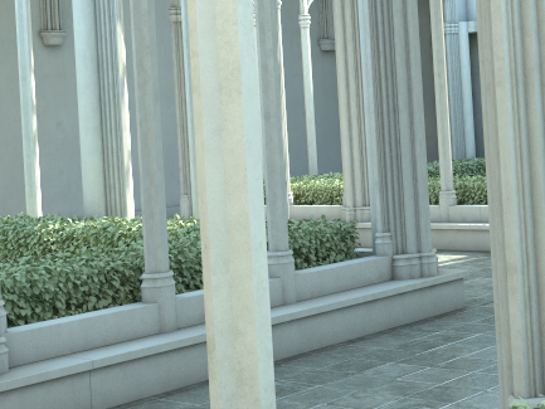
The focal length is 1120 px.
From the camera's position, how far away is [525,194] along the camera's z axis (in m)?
3.96

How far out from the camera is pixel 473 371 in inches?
317

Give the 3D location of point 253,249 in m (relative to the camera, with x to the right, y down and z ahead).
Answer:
(-0.05, 0.12, 2.98)

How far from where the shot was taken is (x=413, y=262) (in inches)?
413

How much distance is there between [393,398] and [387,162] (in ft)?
11.2

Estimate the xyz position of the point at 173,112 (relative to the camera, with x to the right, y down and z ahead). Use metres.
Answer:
(-2.17, -2.03, 24.95)

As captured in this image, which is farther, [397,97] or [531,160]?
[397,97]

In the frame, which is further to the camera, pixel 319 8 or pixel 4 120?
pixel 319 8

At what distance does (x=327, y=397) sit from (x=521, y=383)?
3787mm

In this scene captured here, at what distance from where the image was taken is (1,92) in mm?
22089

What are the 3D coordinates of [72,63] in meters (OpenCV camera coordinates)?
(-4.02, -2.87, 23.15)

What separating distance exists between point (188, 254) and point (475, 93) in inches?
693

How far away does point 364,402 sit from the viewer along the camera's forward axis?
7.47 meters

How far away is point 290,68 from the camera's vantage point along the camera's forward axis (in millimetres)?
27435

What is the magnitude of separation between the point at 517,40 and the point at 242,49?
54.2 inches

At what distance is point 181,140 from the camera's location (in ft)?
64.7

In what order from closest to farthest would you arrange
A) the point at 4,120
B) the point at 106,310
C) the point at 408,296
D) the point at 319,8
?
the point at 106,310 → the point at 408,296 → the point at 4,120 → the point at 319,8

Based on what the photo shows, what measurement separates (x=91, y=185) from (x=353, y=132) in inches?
186

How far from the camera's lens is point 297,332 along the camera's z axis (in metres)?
9.21

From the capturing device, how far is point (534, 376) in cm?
400

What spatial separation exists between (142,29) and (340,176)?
41.9 feet

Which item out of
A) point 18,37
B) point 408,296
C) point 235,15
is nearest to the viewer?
point 235,15

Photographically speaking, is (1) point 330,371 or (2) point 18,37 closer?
(1) point 330,371
